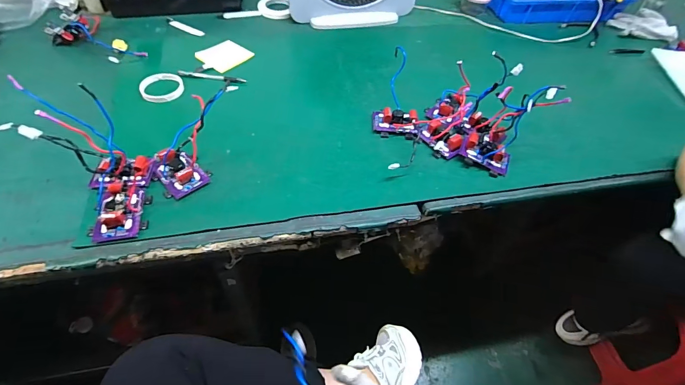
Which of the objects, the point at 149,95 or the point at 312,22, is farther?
the point at 312,22

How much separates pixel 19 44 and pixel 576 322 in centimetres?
171.3

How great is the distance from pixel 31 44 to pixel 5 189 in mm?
487

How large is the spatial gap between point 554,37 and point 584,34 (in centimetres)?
8.4

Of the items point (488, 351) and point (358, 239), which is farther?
point (488, 351)

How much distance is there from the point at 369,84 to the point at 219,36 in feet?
1.488

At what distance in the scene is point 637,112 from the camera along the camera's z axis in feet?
3.582

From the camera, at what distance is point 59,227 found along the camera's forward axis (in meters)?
0.560

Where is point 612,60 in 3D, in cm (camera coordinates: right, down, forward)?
(89.9, -44.0, 117.8)

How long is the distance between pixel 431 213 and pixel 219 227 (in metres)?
0.364

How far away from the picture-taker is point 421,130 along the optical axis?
2.455ft

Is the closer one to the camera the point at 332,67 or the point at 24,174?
the point at 24,174

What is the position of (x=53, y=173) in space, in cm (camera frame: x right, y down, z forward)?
(-50.9, -3.4, 62.3)

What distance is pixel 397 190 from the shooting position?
0.638m

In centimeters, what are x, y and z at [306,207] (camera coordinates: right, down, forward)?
(-6.2, 2.6, 61.5)

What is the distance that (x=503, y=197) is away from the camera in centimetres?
64.8

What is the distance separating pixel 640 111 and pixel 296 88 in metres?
1.052

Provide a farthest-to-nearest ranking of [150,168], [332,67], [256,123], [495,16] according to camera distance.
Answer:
[495,16]
[332,67]
[256,123]
[150,168]

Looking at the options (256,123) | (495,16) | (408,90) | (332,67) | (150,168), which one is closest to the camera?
(150,168)

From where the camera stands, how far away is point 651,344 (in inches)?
38.33

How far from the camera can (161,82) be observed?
0.789 meters

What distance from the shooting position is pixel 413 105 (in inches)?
40.43

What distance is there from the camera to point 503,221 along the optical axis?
122.1 centimetres
